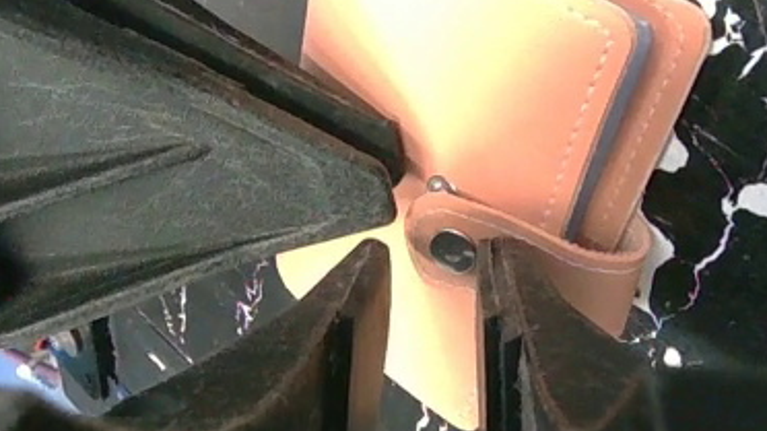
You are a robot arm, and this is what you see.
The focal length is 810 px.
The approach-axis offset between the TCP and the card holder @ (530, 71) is 13 millimetres.
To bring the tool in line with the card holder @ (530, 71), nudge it right.
